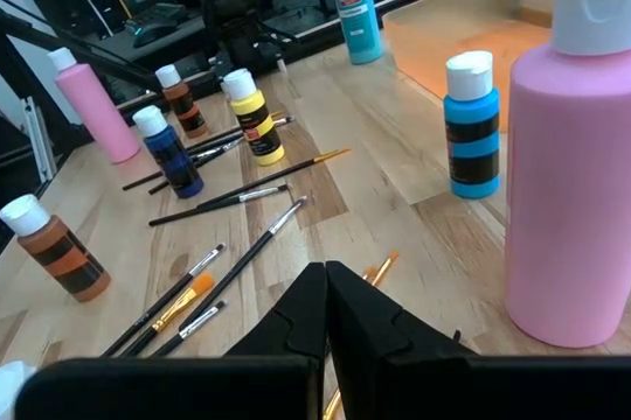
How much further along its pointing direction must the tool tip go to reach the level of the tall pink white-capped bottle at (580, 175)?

2.9 centimetres

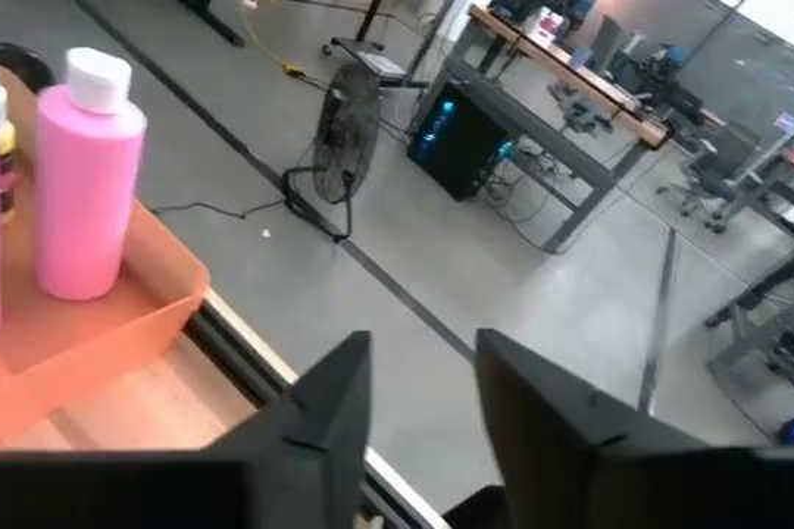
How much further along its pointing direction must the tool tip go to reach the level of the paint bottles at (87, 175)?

15.8 centimetres

